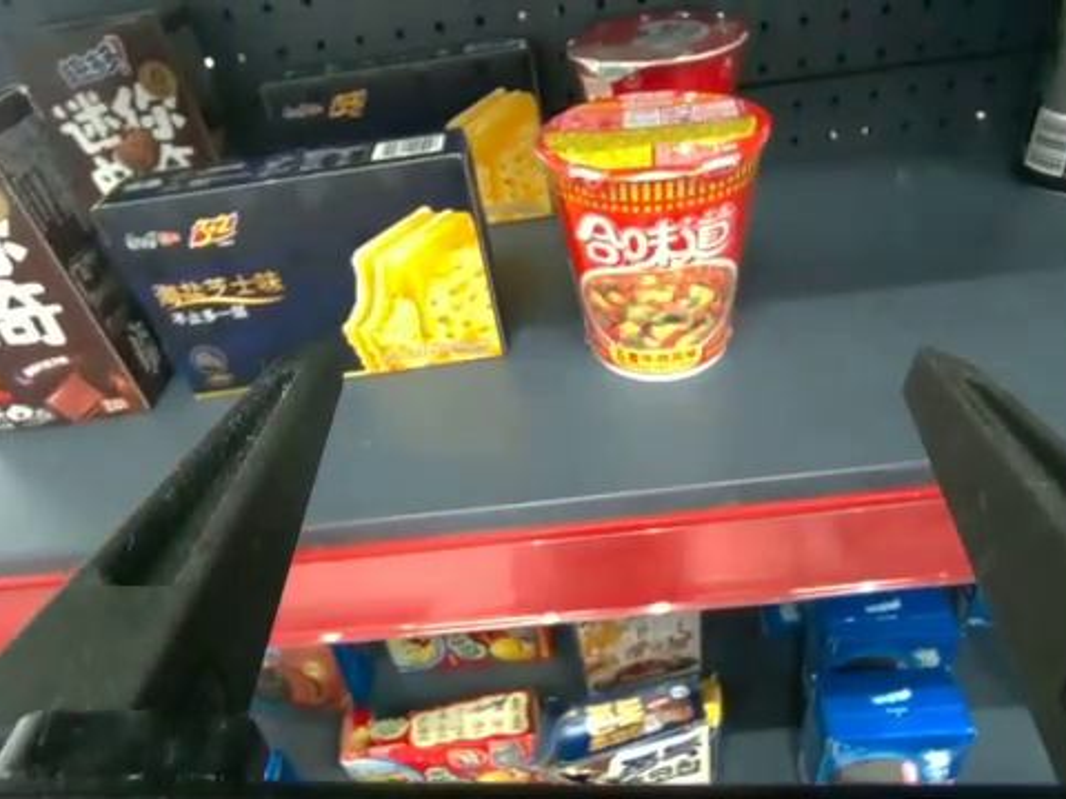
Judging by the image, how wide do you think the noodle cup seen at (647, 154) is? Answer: Around 7.5 centimetres, I'd say.
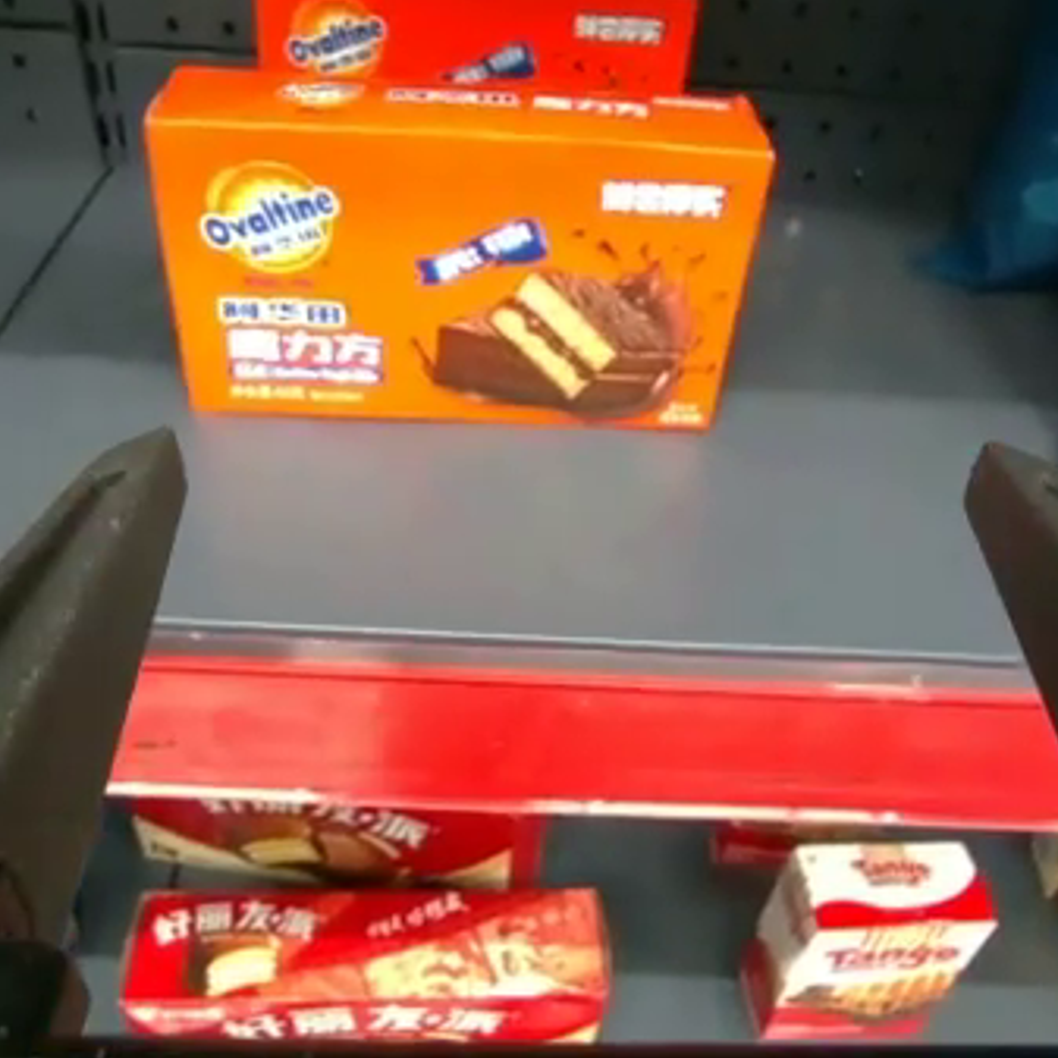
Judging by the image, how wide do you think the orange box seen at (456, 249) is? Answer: Around 10.5 centimetres, I'd say.
